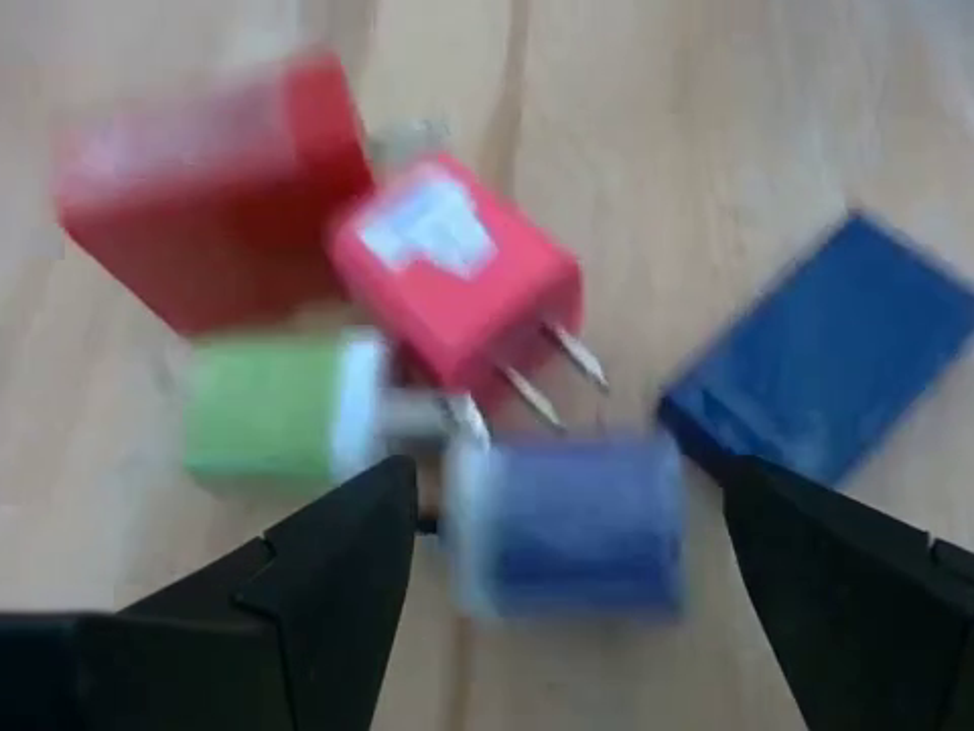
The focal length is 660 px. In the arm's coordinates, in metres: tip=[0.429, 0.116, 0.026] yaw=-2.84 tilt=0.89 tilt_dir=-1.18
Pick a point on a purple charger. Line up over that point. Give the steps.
Purple charger: at (575, 524)
Where the gripper would land: (570, 480)
Offset right in the picture ≈ 0.000 m
Offset up in the picture ≈ -0.009 m
Picture right, in the arm's axes = (cos(yaw), sin(yaw)) = (cos(-2.84), sin(-2.84)) = (-0.955, -0.297)
Picture up, in the arm's axes = (-sin(yaw), cos(yaw)) = (0.297, -0.955)
Move = offset right × picture right + offset up × picture up = 0.000 × (-0.955, -0.297) + (-0.009) × (0.297, -0.955) = (-0.003, 0.009) m
Target = tip + move = (0.429, 0.116) + (-0.003, 0.009) = (0.426, 0.125) m
Length of the move = √((-0.003)² + 0.009²) = 0.009 m
Already lined up (within 0.02 m)? 0.009 < 0.02, so yes
